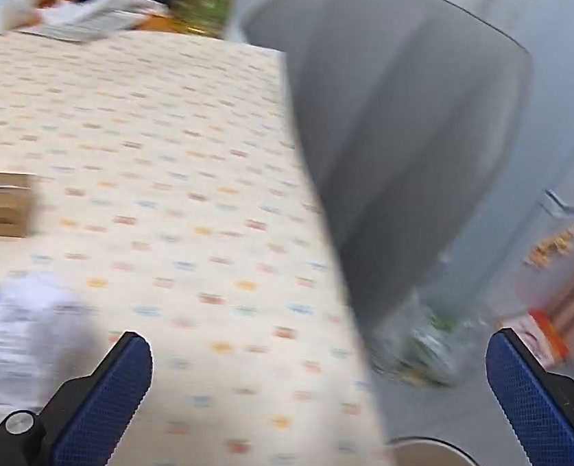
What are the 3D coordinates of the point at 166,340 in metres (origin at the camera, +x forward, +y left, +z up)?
(0.212, 0.064, -0.057)

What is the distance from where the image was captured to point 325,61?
0.631m

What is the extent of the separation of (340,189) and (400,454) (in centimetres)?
42.3

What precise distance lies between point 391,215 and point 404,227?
35mm

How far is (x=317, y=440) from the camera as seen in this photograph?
193mm

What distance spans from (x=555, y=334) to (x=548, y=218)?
0.599 metres

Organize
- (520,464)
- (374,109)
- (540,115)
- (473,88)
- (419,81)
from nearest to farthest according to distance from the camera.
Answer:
(473,88)
(419,81)
(374,109)
(540,115)
(520,464)

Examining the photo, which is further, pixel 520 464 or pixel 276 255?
pixel 520 464

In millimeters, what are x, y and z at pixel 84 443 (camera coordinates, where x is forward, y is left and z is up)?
(73, 43, -44)

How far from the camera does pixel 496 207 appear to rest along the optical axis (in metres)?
1.030

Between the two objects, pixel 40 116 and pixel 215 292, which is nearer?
pixel 215 292

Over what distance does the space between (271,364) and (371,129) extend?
47.3cm

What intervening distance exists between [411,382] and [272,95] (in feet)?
3.007

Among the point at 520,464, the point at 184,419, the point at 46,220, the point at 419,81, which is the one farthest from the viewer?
the point at 520,464

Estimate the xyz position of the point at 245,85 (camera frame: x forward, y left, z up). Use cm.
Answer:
(45.7, 4.8, 16.7)

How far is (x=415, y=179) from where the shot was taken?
53.8 centimetres

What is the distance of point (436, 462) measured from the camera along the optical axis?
0.550 meters

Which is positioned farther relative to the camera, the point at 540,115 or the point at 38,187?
the point at 540,115

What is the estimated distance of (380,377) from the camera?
108.2cm

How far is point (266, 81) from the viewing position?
1.605ft

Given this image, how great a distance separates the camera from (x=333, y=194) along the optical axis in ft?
2.215

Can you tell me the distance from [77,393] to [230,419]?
0.124 metres

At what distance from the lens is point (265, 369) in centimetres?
21.6
